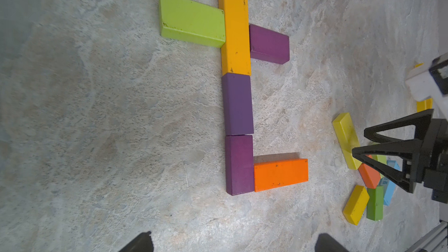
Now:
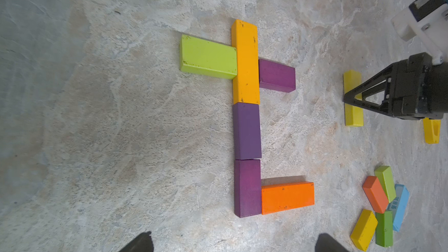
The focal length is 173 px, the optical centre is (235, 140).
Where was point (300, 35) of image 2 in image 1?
[295, 0]
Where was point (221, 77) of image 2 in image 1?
[208, 45]
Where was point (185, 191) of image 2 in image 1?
[173, 169]
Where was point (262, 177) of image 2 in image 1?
[255, 154]
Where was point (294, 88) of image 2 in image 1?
[288, 59]
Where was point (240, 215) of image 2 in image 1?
[232, 193]
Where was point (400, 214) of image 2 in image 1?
[391, 189]
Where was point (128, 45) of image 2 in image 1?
[97, 3]
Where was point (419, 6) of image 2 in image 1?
moved
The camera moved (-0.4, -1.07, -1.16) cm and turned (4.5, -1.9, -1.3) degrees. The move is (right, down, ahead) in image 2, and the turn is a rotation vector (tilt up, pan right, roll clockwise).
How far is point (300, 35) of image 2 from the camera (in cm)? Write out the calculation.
In image 1: (295, 0)
Lens distortion: small, but non-square pixels can throw off triangulation
Depth ≈ 25.9 cm
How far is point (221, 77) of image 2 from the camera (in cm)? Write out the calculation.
In image 1: (208, 45)
Lens distortion: small, but non-square pixels can throw off triangulation
Depth ≈ 19.8 cm
